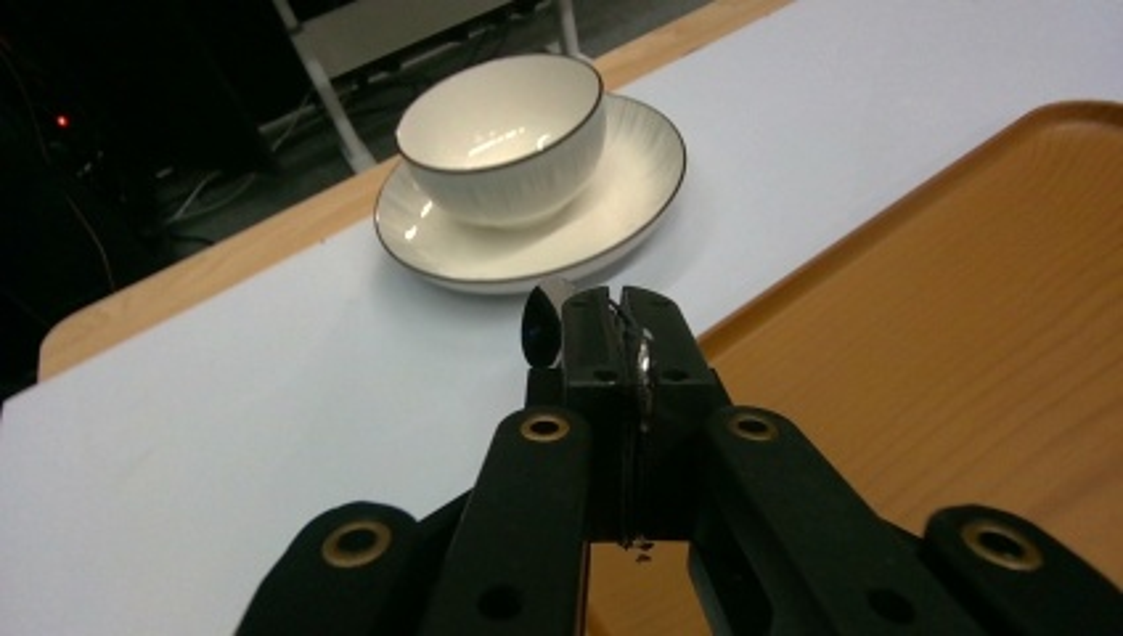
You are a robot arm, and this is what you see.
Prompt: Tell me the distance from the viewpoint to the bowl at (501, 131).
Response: Estimated at 35.4 cm.

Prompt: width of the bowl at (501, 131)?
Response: I'd estimate 10.7 cm.

